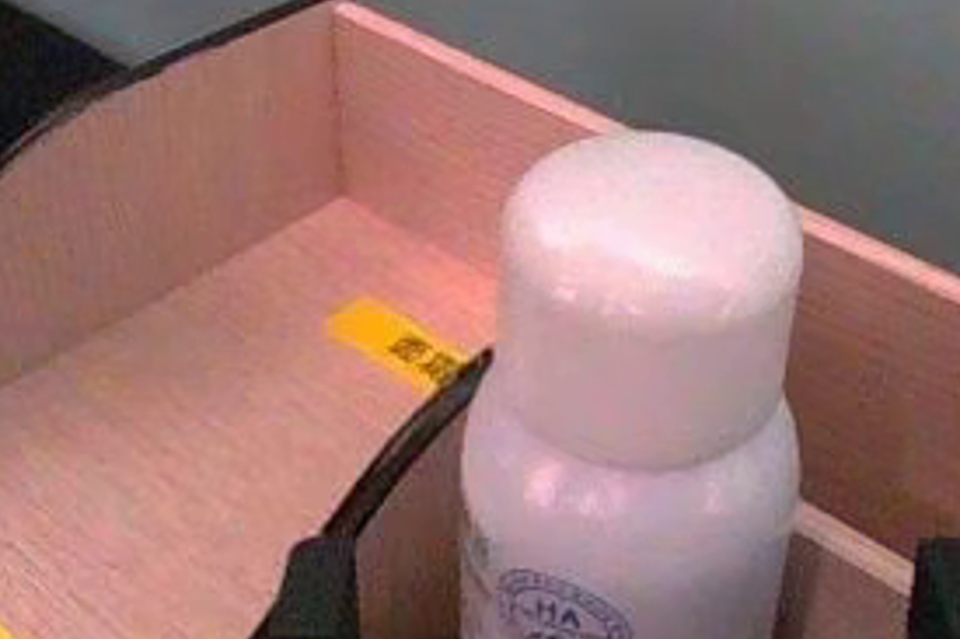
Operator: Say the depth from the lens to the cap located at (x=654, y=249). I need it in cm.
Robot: About 15.0 cm.
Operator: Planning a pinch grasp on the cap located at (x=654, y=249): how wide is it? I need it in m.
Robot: About 0.033 m.
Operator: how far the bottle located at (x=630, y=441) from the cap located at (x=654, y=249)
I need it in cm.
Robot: About 2.3 cm.
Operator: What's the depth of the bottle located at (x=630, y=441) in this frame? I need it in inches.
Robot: About 6.2 in.
